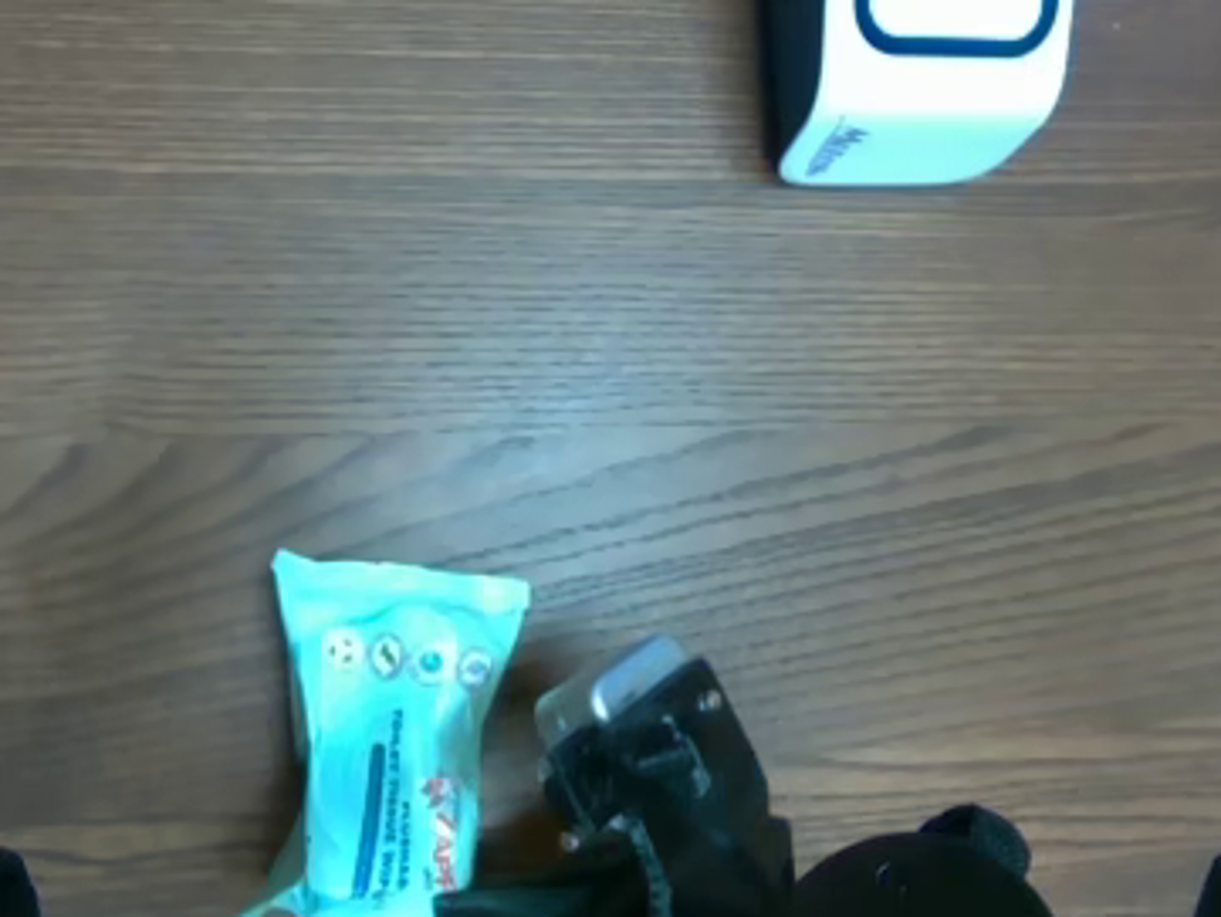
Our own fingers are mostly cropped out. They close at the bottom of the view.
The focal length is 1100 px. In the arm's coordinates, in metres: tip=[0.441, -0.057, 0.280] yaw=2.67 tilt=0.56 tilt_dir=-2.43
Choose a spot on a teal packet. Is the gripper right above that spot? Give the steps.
Teal packet: pixel (400, 634)
Going straight down, the gripper lands at: (406, 674)
Error right in the image ~ -0.002 m
Error up in the image ~ 0.013 m
Image right, in the arm's axes = (cos(yaw), sin(yaw)) = (cos(2.67), sin(2.67)) = (-0.891, 0.454)
Image up, in the arm's axes = (-sin(yaw), cos(yaw)) = (-0.454, -0.891)
Move = error right * image right + error up * image up = -0.002 * (-0.891, 0.454) + 0.013 * (-0.454, -0.891) = (-0.004, -0.012) m
Target = tip + move = (0.441, -0.057) + (-0.004, -0.012) = (0.437, -0.069) m
Length of the move = sqrt((-0.004)**2 + (-0.012)**2) = 0.013 m
Lined up (within 0.02 m)? 0.013 < 0.02, so yes
